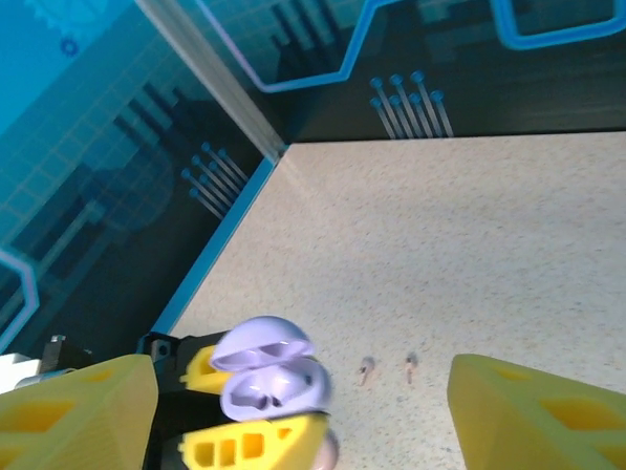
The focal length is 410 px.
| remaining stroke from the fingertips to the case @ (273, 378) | 6.0 cm. |
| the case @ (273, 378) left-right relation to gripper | Left. |
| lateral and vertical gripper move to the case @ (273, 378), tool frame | Left 1.1 cm, down 6.5 cm. |
